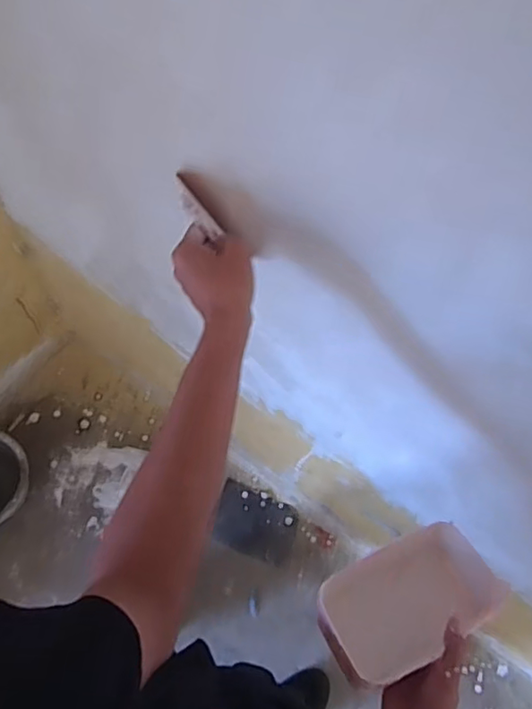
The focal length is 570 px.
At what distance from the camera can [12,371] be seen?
58.44 inches

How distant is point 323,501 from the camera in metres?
1.38

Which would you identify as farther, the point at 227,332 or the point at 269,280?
the point at 269,280

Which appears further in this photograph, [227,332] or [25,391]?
[25,391]

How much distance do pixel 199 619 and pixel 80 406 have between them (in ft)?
2.14

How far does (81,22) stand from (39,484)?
1.19m

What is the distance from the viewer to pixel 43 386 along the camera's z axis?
157.5 cm

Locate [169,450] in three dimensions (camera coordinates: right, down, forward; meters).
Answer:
(-0.078, 0.078, 0.462)

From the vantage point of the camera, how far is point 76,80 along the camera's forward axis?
0.67 meters

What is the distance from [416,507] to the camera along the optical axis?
1.00 meters

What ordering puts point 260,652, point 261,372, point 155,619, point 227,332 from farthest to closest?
point 260,652 > point 261,372 > point 227,332 > point 155,619

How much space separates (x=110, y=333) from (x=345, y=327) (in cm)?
106.2

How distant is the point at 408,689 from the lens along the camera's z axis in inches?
21.57

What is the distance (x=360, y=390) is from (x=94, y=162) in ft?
1.58

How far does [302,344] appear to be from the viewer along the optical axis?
0.79 m

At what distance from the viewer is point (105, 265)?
3.378 ft

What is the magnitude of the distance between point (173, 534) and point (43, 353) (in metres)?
1.25

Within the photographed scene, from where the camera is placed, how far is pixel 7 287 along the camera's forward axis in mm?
1246

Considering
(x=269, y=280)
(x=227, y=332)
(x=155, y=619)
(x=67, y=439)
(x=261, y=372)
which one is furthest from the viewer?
(x=67, y=439)

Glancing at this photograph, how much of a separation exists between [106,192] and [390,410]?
51.7cm

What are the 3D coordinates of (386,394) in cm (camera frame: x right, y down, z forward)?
(15.8, 5.2, 74.6)

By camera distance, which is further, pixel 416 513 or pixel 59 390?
pixel 59 390

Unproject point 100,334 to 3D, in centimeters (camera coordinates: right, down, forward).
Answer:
(-46.7, -5.7, 160.3)
